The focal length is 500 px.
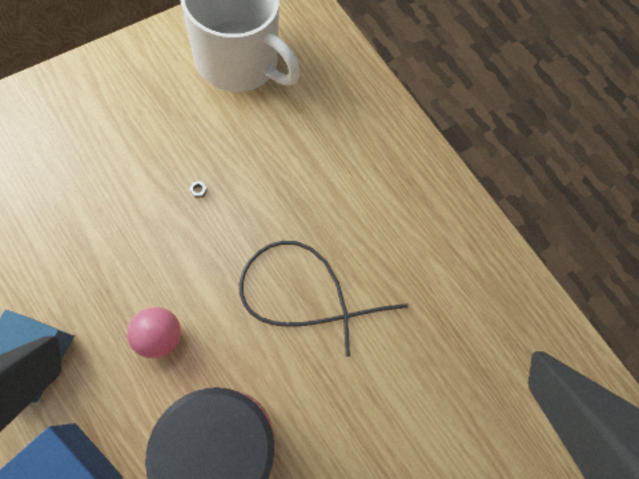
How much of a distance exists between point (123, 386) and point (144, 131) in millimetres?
227

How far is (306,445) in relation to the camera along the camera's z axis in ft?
1.328

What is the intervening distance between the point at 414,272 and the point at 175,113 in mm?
270

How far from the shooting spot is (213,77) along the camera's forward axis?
48.2cm

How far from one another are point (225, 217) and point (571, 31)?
66.44 inches

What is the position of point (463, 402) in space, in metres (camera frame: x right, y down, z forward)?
(0.125, 0.140, 0.426)

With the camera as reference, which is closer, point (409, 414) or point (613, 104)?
point (409, 414)

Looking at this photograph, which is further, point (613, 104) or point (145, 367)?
point (613, 104)

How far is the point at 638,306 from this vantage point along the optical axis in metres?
1.387

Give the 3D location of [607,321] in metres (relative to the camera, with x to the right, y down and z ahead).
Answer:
(0.808, 0.230, 1.365)

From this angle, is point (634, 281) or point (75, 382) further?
point (634, 281)

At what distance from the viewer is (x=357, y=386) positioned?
42.2cm

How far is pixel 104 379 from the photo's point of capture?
1.333 ft

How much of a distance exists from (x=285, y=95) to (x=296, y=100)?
0.012 meters

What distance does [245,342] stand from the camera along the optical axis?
0.425 meters

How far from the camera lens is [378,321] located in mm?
440

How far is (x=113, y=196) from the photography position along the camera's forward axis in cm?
45.2
